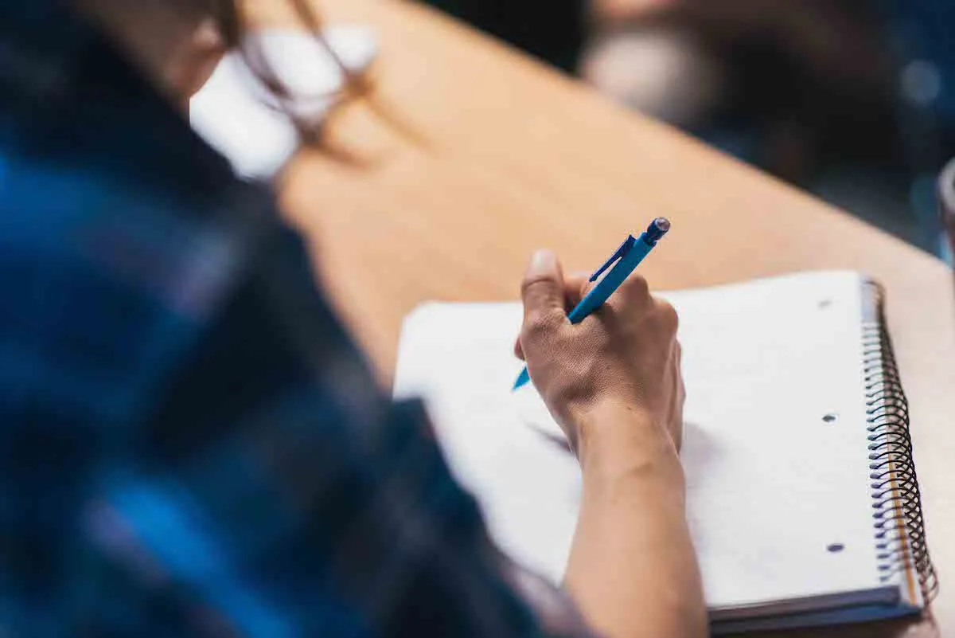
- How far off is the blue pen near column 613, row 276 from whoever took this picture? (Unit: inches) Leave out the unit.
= 33.0
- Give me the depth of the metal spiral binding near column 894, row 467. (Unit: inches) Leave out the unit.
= 31.6
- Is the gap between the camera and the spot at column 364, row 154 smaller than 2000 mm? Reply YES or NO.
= YES
